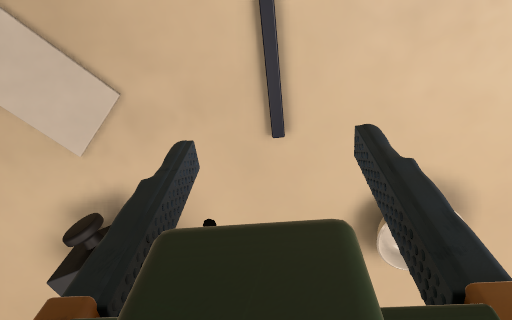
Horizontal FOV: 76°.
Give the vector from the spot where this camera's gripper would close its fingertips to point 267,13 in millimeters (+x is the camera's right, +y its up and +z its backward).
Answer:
(1, 127, -129)

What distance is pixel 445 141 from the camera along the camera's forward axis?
0.359 meters

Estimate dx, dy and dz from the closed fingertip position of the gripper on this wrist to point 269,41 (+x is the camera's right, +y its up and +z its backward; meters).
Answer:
(0.004, 0.105, -0.140)

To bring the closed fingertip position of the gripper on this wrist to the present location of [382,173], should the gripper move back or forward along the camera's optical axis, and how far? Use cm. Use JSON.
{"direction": "back", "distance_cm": 4.9}

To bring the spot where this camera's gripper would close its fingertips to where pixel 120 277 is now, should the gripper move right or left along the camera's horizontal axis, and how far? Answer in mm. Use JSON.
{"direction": "left", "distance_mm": 46}

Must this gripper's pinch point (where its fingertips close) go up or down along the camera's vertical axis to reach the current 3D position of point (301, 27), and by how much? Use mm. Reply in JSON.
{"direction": "up", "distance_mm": 120}

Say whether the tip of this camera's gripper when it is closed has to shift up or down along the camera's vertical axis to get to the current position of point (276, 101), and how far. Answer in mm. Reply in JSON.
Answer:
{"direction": "up", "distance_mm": 54}

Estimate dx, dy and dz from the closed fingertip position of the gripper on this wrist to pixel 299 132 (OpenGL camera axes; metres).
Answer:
(0.039, 0.024, -0.194)

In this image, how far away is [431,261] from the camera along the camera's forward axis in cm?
8.2

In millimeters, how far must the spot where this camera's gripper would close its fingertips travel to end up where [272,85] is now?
173

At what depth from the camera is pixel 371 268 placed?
45.2cm

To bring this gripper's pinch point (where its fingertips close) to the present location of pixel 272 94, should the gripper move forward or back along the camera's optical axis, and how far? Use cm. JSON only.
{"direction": "forward", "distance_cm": 16.4}

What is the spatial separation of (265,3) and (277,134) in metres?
0.128

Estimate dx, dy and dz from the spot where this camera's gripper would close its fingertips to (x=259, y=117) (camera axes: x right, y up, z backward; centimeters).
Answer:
(-0.5, 4.0, -18.8)

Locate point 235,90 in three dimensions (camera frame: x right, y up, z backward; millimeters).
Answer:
(-22, 73, -344)

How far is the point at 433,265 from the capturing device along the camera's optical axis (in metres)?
0.081

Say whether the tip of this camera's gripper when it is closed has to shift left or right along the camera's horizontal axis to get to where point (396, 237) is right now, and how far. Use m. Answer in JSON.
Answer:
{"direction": "right", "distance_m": 0.037}

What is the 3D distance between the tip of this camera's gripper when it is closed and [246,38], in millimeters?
189
